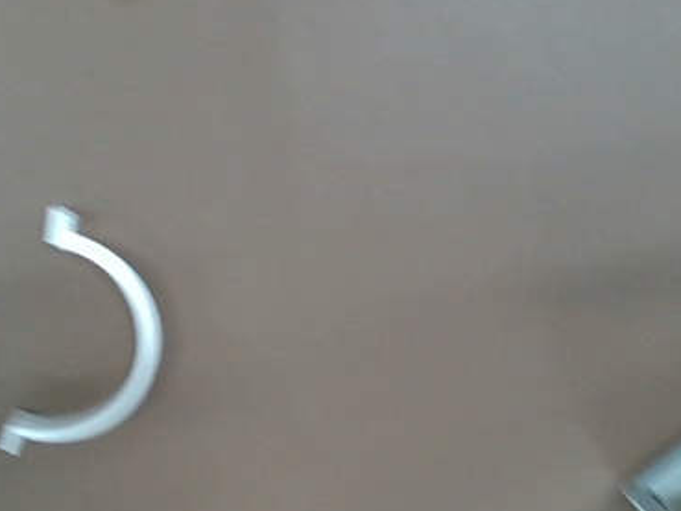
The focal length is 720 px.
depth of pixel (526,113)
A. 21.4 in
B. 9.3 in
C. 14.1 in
A
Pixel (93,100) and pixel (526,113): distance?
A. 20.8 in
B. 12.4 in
B
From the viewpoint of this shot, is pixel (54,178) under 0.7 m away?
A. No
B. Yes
B
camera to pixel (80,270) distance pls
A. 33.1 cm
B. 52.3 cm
B
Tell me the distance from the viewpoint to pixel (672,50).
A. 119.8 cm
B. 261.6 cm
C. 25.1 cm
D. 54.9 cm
D
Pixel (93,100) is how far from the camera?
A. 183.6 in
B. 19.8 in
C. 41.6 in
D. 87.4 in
B
